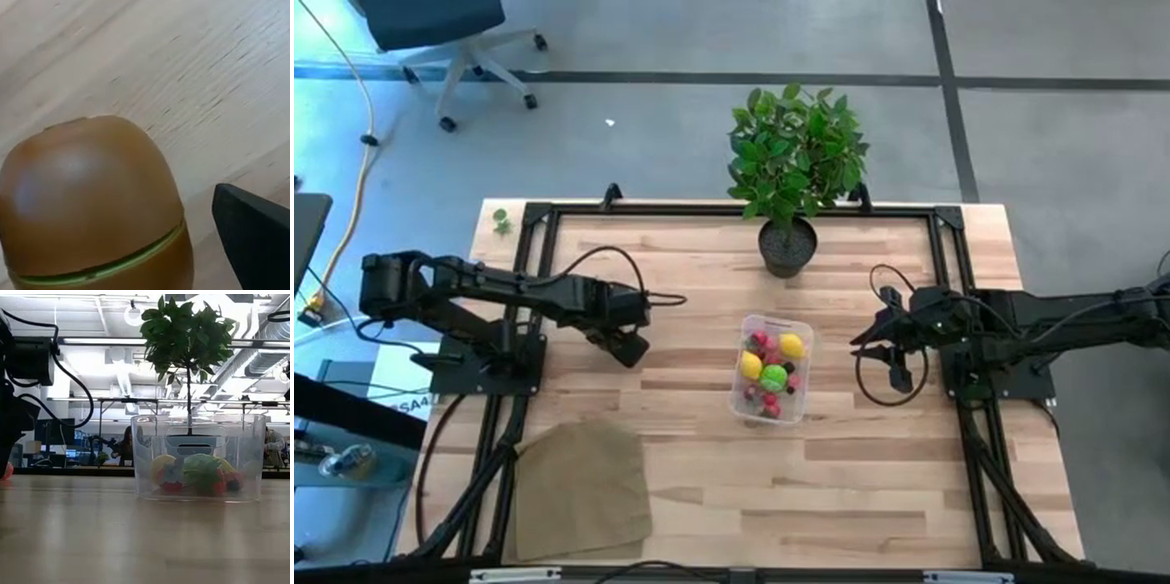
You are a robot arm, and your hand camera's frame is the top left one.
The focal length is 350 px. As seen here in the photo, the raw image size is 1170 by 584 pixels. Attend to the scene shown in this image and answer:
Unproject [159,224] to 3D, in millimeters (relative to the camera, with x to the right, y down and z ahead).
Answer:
(3, 20, 90)

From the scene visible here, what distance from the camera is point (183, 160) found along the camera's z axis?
120mm

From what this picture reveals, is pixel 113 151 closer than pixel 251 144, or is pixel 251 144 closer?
pixel 113 151

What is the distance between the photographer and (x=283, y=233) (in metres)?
0.083

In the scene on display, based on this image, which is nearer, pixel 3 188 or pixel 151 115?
pixel 3 188

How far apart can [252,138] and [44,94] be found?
0.070 m

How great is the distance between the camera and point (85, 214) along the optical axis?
83mm

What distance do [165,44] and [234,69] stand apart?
0.076 ft

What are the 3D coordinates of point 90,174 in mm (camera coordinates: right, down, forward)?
(-14, 7, 85)

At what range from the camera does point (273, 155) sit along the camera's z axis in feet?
0.401

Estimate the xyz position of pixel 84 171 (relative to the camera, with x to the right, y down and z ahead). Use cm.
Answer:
(-1.5, 0.7, 8.5)

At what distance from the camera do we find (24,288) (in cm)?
8.6

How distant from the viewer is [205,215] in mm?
125

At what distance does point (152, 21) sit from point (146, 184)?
0.052 meters

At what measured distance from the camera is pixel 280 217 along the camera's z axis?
0.292ft

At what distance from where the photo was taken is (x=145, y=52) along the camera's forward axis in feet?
0.363

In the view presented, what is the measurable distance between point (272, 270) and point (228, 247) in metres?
0.018

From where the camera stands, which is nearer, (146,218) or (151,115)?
(146,218)

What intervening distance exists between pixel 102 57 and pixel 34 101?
0.087 feet

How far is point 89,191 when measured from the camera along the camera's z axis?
8.4 cm
